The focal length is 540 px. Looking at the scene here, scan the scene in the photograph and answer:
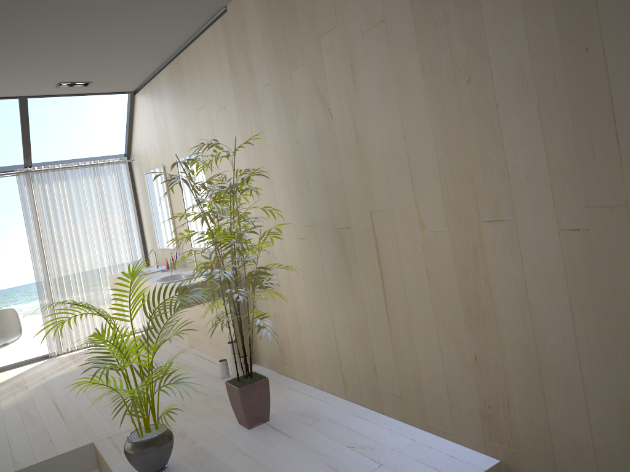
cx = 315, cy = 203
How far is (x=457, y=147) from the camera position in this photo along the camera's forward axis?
237 cm

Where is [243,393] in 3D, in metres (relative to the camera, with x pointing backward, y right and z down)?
(-3.19, -0.42, 1.12)

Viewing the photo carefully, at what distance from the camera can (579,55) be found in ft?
6.10

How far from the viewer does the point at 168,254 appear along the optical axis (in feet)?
19.6

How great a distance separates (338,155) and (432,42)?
0.92 m

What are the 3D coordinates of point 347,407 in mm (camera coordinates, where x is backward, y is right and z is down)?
(-3309, 196, 1240)

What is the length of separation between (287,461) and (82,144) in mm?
14760

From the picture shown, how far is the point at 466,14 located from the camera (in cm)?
222

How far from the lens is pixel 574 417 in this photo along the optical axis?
2.10 m

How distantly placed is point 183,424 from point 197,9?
2837mm

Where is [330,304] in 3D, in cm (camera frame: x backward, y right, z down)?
(-341, 10, 63)

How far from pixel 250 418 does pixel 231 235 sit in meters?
1.09

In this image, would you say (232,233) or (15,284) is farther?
(15,284)

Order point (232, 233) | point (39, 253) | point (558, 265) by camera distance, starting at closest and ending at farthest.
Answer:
point (558, 265) < point (232, 233) < point (39, 253)

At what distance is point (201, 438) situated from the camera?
322 cm

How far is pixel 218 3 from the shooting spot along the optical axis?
3.86 m

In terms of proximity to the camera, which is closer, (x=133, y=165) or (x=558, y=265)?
(x=558, y=265)

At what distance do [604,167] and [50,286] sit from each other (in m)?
5.73

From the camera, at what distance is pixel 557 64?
1929 millimetres

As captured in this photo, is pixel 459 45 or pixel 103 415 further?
pixel 103 415

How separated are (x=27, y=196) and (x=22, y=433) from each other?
2.92m

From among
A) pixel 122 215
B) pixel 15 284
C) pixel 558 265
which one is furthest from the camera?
pixel 15 284

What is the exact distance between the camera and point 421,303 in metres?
2.71
